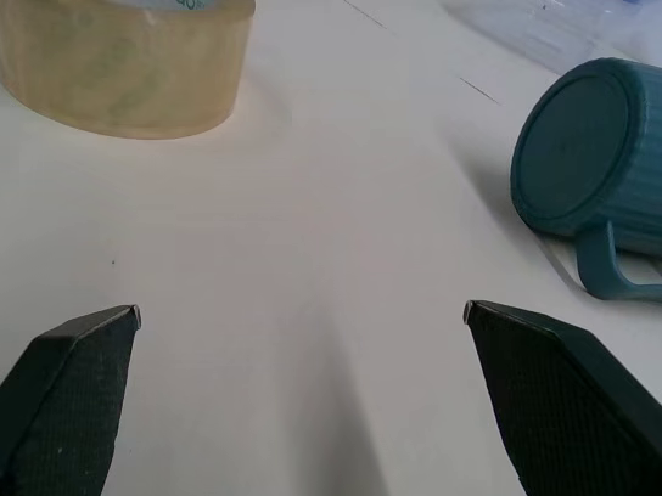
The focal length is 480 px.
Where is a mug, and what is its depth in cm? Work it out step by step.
Pixel: (609, 159)
Edge pixels: (596, 60), (596, 297)
Size in the image = 297 − 60 = 237 px
True size ≈ 10.1 cm
Depth = focal length × true size ÷ size in the image = 480 × 10.1 ÷ 237 = 20.5 cm
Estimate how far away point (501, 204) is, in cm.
24.0
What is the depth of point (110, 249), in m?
0.150
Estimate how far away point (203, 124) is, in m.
0.205
